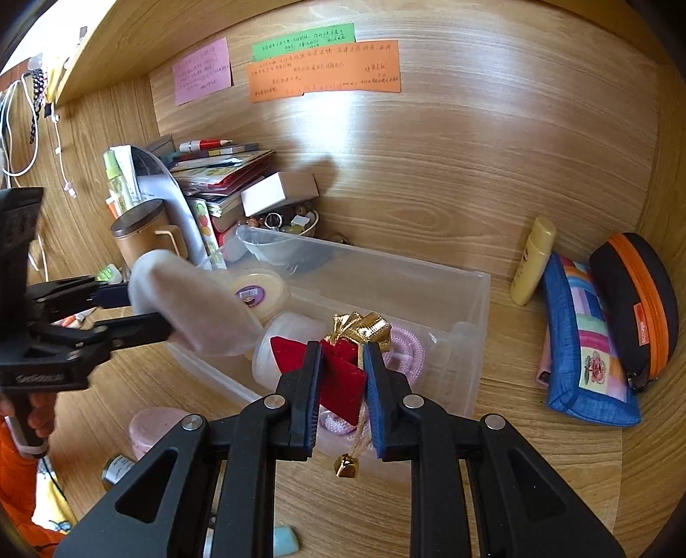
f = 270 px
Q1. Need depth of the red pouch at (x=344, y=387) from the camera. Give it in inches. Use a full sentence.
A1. The red pouch at (x=344, y=387) has a depth from the camera of 4.2 inches.

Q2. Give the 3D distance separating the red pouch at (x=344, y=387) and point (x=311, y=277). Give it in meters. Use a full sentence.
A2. The red pouch at (x=344, y=387) and point (x=311, y=277) sit about 0.195 meters from each other.

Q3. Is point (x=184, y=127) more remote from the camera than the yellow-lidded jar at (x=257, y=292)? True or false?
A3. true

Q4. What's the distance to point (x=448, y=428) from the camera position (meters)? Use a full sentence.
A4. Point (x=448, y=428) lies at roughly 0.062 meters from the camera.

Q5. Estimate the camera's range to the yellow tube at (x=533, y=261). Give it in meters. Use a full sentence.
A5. The yellow tube at (x=533, y=261) appears at a camera distance of 0.231 meters.

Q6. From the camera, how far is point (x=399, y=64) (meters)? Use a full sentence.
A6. The z-distance from the camera to point (x=399, y=64) is 0.212 meters.

